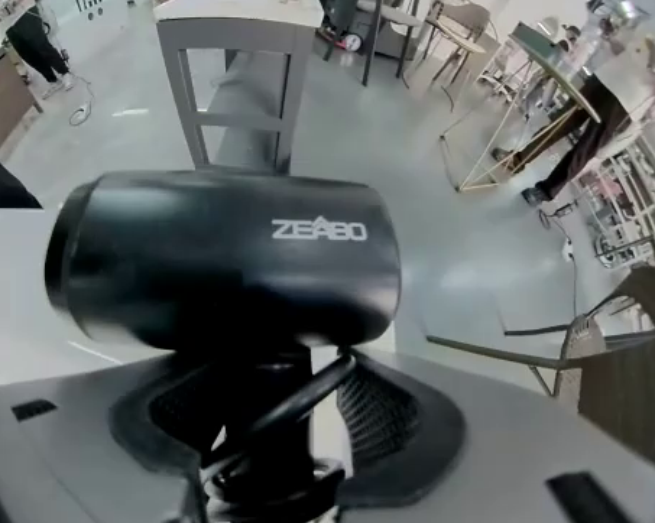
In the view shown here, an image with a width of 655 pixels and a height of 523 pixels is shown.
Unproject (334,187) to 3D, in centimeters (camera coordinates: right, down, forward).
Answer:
(0.3, -3.0, 8.5)

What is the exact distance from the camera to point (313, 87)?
954 mm

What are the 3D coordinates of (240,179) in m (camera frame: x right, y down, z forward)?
(-0.031, -0.030, 0.072)

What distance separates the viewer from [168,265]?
0.054 m

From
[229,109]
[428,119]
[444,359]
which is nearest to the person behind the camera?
[229,109]

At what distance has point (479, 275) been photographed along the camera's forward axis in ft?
2.789

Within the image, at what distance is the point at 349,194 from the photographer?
0.084 m

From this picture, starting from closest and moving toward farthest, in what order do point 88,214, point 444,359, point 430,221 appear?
point 88,214 < point 444,359 < point 430,221

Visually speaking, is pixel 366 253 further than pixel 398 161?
No

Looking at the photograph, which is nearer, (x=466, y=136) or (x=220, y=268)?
(x=220, y=268)

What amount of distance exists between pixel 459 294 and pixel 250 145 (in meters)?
1.034

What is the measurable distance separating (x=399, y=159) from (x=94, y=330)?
108.0 centimetres

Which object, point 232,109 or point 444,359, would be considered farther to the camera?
point 444,359

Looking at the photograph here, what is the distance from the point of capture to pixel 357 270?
0.076 meters

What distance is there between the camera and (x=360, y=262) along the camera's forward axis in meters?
0.076

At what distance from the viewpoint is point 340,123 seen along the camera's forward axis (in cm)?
90.2

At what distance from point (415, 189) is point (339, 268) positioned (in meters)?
0.942

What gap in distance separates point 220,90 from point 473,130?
1.634 metres

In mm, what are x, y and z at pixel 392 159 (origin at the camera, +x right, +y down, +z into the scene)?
(301, -445, 908)

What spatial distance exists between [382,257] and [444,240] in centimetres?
88.8

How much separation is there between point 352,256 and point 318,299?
0.018m

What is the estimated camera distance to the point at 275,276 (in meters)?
0.066

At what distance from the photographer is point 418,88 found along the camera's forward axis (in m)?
1.281
